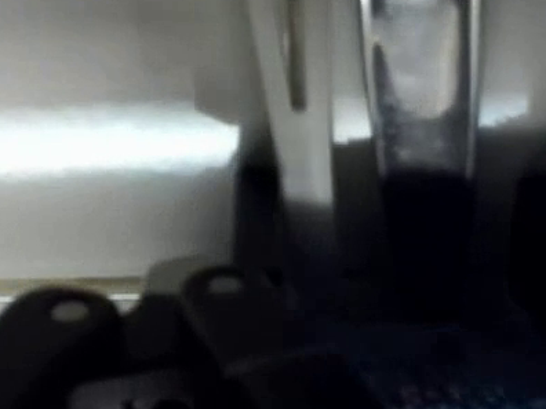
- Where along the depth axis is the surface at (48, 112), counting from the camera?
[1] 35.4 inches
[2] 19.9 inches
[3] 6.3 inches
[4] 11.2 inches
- [3]
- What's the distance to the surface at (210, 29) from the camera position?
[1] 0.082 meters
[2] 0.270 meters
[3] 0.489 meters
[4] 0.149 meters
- [4]
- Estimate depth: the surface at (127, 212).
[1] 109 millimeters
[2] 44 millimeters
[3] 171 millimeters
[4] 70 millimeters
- [3]
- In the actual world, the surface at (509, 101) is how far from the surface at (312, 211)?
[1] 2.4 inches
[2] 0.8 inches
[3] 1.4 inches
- [3]
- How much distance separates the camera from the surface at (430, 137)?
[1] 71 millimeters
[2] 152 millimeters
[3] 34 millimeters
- [2]
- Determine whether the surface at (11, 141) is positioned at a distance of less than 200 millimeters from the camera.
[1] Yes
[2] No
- [1]
